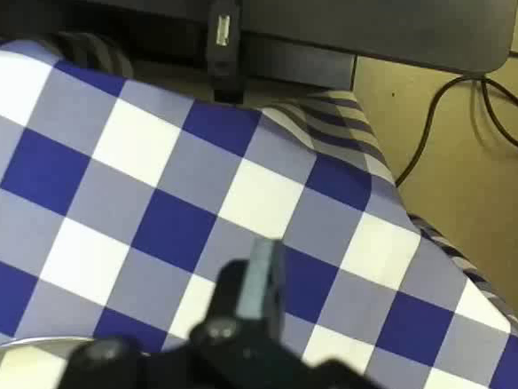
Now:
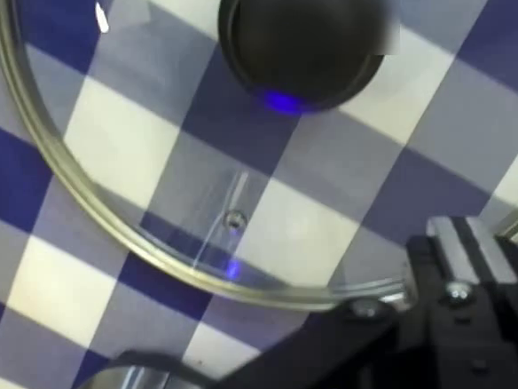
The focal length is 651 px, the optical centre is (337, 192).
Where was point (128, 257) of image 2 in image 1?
out of view
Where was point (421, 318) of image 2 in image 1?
on the gripper
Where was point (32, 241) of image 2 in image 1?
out of view
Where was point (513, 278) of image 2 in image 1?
on the gripper
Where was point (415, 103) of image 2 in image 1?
out of view
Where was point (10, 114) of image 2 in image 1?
out of view
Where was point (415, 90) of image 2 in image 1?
out of view
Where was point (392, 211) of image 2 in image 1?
out of view
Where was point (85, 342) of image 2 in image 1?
out of view
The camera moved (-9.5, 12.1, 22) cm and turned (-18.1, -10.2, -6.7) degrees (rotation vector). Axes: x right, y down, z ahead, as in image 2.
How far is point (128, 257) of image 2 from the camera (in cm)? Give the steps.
In image 1: out of view, so can't triangulate
Depth ≈ 30.7 cm
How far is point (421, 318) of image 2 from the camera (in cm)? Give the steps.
In image 1: it moves with the camera, so can't triangulate
Depth ≈ 12.9 cm
